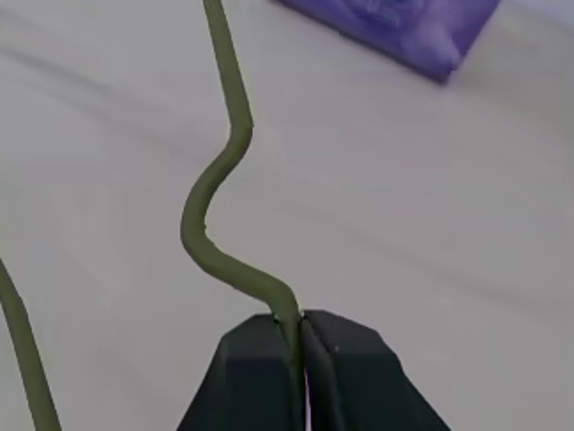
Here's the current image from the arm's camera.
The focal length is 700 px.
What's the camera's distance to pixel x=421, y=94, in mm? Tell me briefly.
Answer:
Estimated at 430 mm.
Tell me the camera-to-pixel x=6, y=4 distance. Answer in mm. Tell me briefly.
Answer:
It's roughly 293 mm from the lens.
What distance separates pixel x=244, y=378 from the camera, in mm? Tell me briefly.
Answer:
75 mm, roughly.
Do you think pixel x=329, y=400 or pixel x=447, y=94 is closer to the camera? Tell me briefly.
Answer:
The closer one is pixel x=329, y=400.
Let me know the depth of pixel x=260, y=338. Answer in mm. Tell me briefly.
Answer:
Roughly 85 mm.
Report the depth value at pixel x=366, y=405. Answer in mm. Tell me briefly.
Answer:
I'd estimate 73 mm.
